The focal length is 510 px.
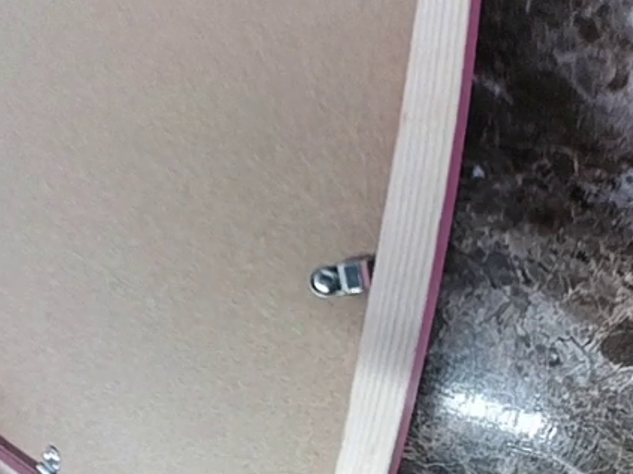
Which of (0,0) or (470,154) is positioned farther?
(0,0)

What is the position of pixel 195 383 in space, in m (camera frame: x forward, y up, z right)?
(0.209, -0.062, -0.052)

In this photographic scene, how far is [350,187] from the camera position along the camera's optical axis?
177 mm

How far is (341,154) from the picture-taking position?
177 millimetres

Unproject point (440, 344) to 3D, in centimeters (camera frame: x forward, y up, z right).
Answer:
(17.9, -3.9, 4.5)

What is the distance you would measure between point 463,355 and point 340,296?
49 millimetres

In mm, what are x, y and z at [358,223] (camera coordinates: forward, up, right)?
(177, 5, 14)

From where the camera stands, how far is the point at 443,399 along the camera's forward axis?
18.1 cm

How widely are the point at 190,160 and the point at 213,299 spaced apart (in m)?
0.056

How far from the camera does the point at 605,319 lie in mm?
154

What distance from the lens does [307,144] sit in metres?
0.181

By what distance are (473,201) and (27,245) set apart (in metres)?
0.219

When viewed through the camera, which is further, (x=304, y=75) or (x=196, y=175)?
(x=196, y=175)

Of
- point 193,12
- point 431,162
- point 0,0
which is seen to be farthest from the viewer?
point 0,0

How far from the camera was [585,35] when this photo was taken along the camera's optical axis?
0.143 m

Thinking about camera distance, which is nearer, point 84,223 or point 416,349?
point 416,349

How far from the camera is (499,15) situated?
0.502 ft

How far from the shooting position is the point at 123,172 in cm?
21.3

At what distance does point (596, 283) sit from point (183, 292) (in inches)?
6.22

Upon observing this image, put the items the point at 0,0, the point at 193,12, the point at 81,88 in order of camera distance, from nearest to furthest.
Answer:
1. the point at 193,12
2. the point at 81,88
3. the point at 0,0

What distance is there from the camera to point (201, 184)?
0.652 feet

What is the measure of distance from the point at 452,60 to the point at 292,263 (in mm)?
91

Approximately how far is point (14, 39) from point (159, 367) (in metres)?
0.195
